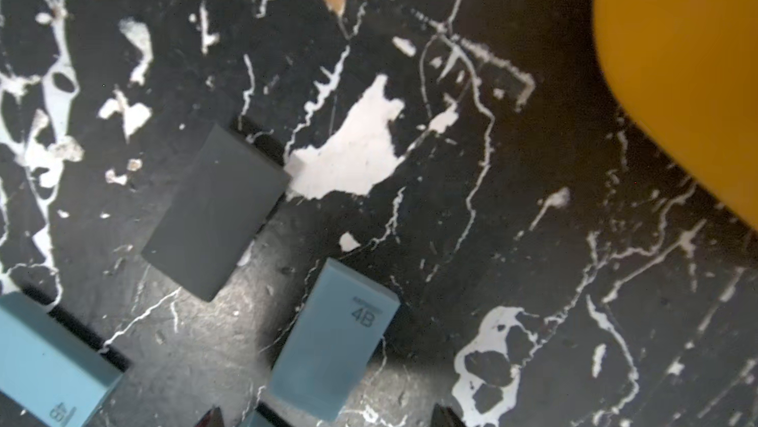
### Counting sideways only, which of the blue eraser at (22, 350) or the dark grey eraser at (232, 186) sits farther from the left side of the frame?
A) the blue eraser
B) the dark grey eraser
B

### To line the blue eraser at (22, 350) up horizontally with the dark grey eraser at (232, 186) in the image, which way should it slide, right or left?
A) left
B) right
B

